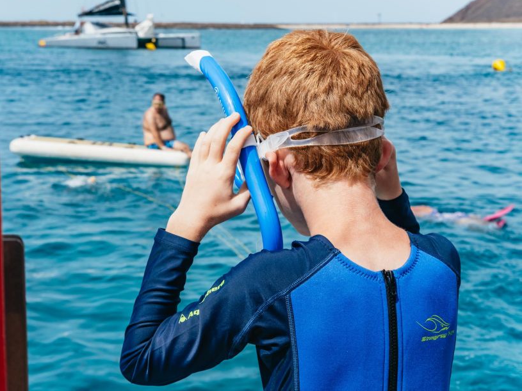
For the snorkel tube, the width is 0.02 m.
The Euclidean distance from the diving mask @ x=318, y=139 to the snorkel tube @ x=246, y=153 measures 0.10 m.
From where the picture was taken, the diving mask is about 1.37 m away.
